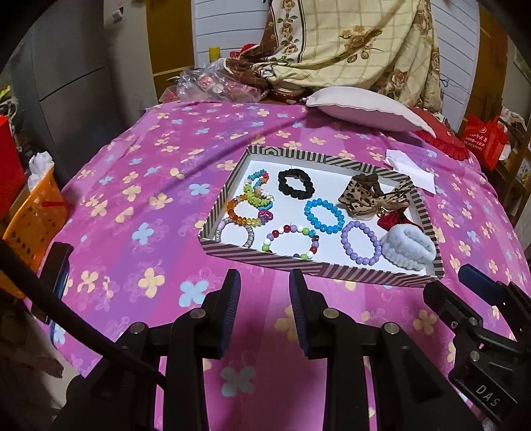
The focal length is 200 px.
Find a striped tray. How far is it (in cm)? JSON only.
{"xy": [365, 274], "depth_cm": 21.4}
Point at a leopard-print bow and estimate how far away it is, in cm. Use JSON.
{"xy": [362, 205], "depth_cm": 29.1}
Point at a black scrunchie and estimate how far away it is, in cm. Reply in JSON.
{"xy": [299, 174], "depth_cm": 35.2}
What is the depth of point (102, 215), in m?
0.29
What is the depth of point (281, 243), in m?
0.27
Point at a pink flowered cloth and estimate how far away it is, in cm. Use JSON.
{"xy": [144, 196], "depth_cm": 32.0}
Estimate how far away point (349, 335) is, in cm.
6.3
